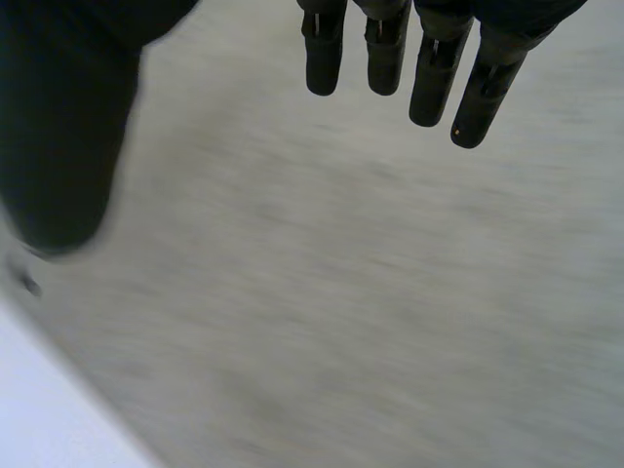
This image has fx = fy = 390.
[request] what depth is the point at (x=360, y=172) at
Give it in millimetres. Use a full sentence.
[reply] The distance from the camera to the point at (x=360, y=172) is 640 millimetres.
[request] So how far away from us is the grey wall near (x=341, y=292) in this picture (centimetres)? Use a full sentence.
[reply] The grey wall near (x=341, y=292) has a depth from the camera of 59.8 centimetres.
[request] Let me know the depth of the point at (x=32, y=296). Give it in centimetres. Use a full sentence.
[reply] The point at (x=32, y=296) sits 62.7 centimetres from the camera.
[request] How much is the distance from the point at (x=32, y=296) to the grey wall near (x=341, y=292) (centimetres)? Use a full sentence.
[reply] The grey wall near (x=341, y=292) lies at a distance from the point at (x=32, y=296) of about 50.7 centimetres.
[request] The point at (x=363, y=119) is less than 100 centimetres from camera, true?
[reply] Yes.
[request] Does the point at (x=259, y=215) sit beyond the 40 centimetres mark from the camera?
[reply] Yes.
